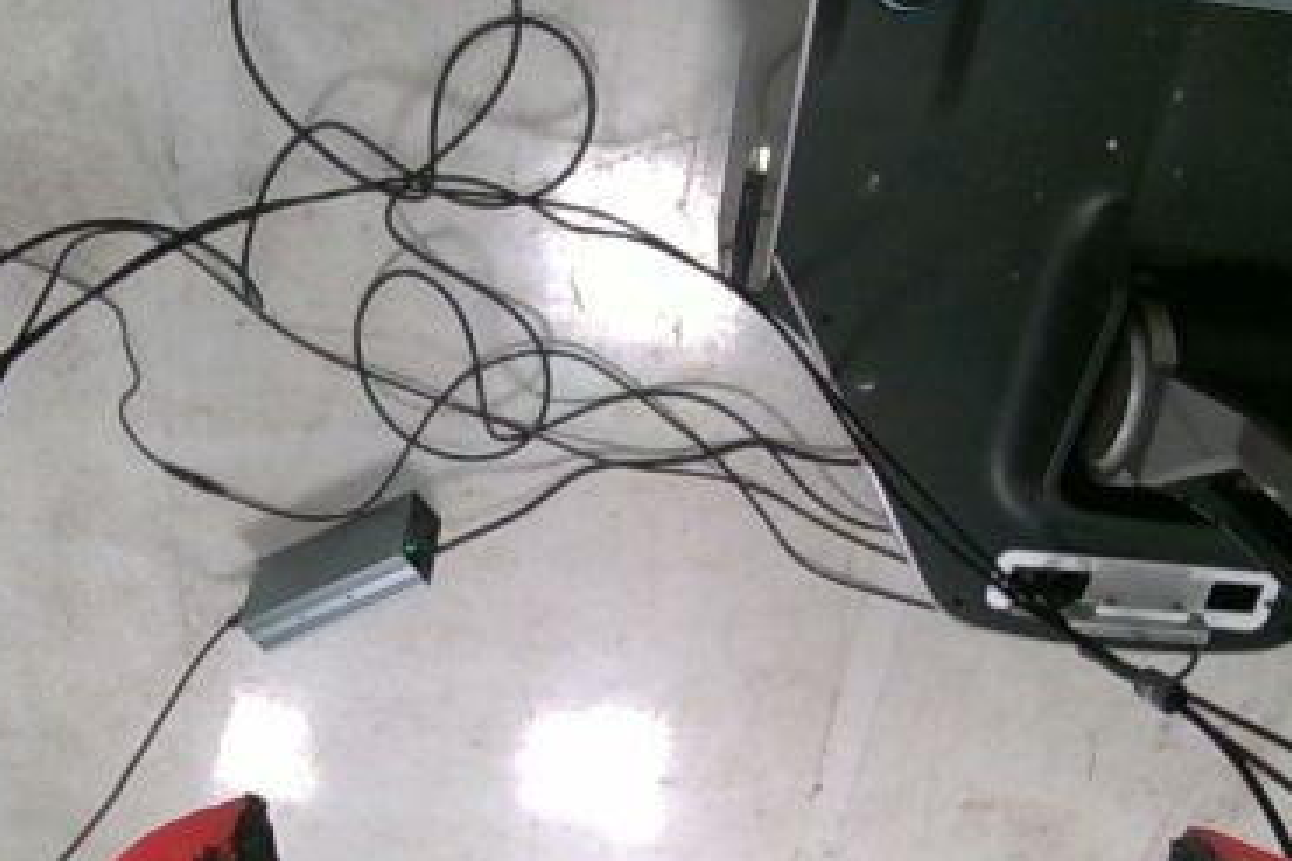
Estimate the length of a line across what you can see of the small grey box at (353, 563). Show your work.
Real span ~ 21.5 cm
Edge pixels: (243, 609), (440, 527)
Apparent span = sqrt((440 - 243)**2 + (609 - 527)**2) = 213 px
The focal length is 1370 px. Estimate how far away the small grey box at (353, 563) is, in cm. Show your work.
Distance = focal length * real span / apparent span = 1370 * 21.5 / 213 = 138.3 cm
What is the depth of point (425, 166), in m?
1.154
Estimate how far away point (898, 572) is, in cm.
144.1
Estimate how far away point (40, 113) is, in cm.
113.8
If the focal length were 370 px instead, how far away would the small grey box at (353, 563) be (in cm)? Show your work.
Distance = focal length * real span / apparent span = 370 * 21.5 / 213 = 37.3 cm
